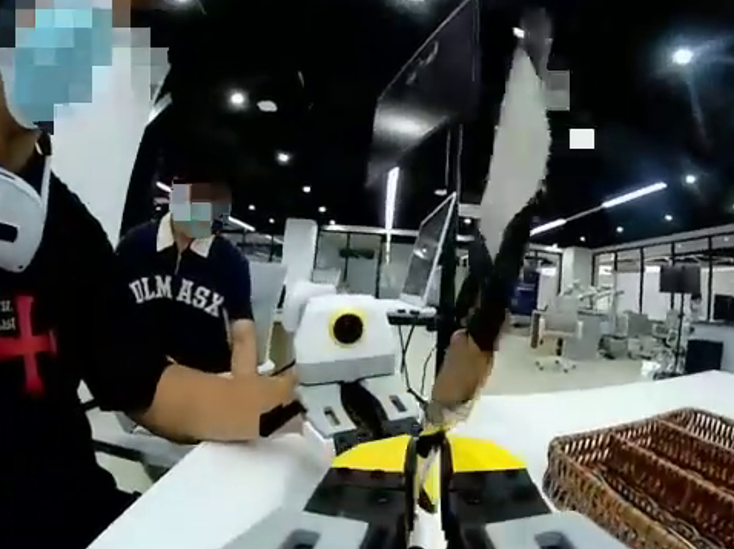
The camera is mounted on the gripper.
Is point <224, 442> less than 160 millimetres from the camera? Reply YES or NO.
NO
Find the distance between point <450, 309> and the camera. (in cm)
Approx. 76.3 centimetres
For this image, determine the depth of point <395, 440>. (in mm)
Approx. 99 millimetres
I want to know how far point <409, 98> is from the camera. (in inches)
Approx. 31.8 inches
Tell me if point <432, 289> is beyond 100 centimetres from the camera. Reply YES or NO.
NO
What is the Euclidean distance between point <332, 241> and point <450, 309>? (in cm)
Approx. 474.8 centimetres
